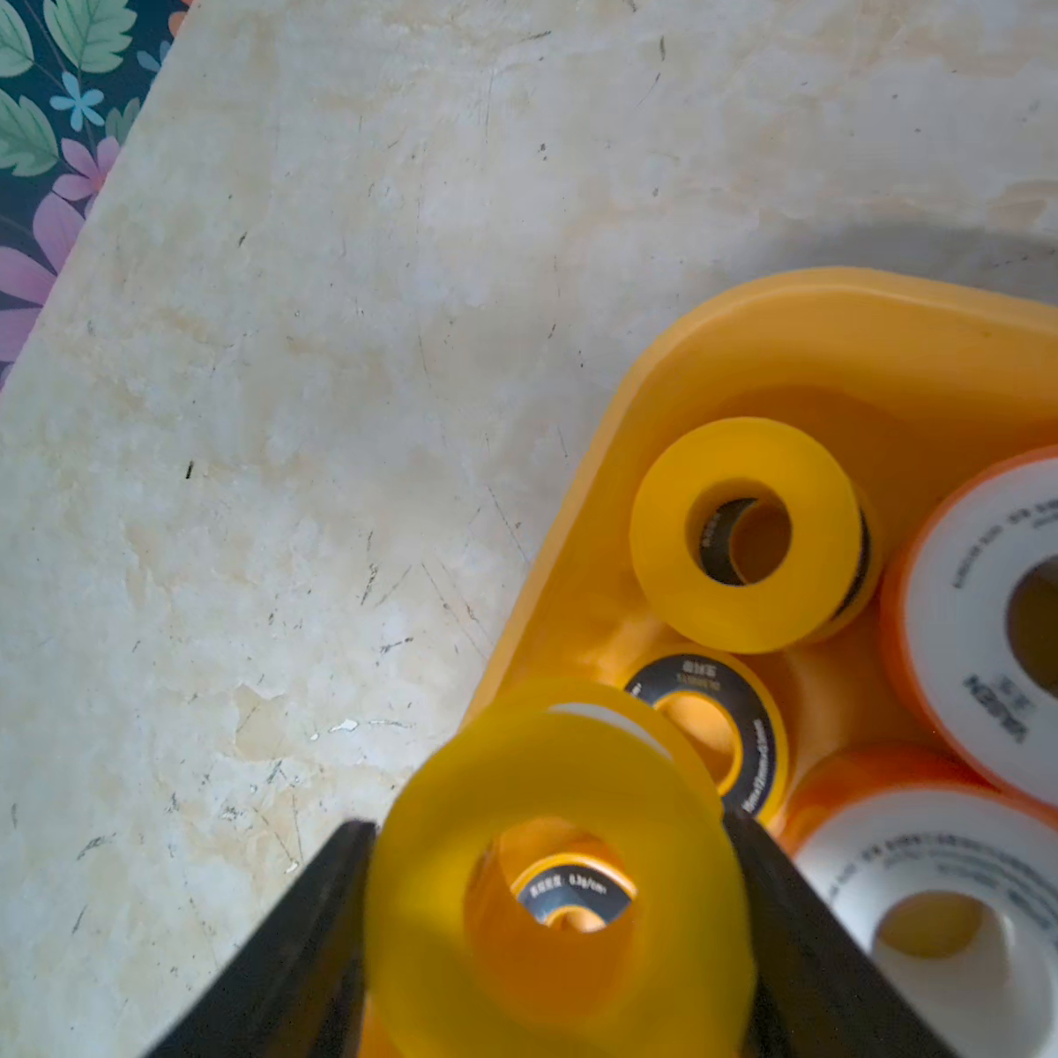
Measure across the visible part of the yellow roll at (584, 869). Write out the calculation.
Physical size ≈ 5.0 cm
Edges: (369, 869), (739, 869)
Size in the image = 739 - 369 = 370 px
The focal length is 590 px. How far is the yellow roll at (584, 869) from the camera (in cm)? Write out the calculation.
Depth = focal length * physical size / size in the image = 590 * 5.0 / 370 = 8.0 cm
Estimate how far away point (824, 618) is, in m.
0.143
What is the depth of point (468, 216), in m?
0.271
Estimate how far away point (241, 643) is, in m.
0.274
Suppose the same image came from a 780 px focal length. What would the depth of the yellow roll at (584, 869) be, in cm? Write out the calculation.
Depth = focal length * physical size / size in the image = 780 * 5.0 / 370 = 10.5 cm
